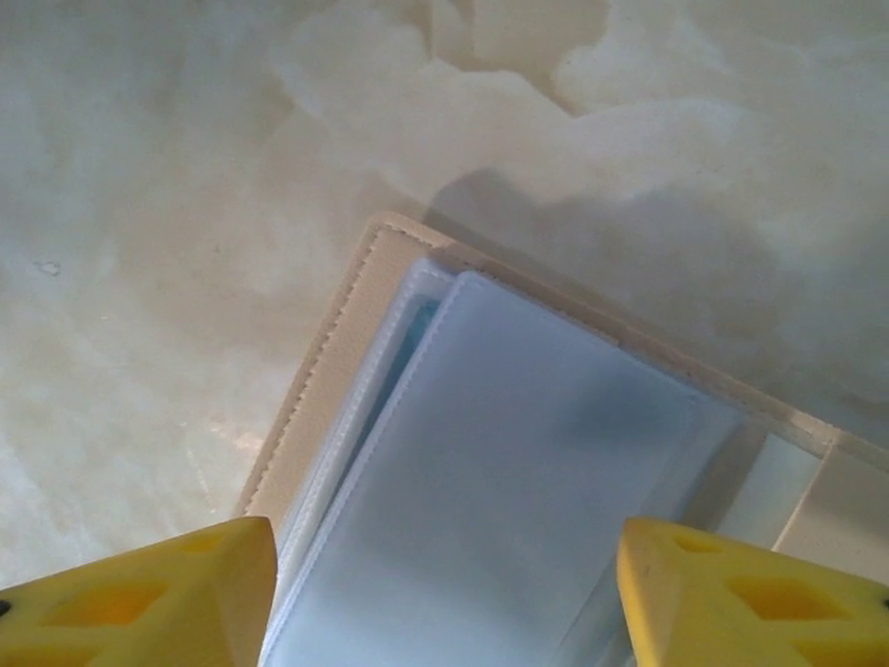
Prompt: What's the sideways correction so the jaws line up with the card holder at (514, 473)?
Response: Right by 14 mm.

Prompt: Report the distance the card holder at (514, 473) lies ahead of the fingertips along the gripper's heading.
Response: 19 mm.

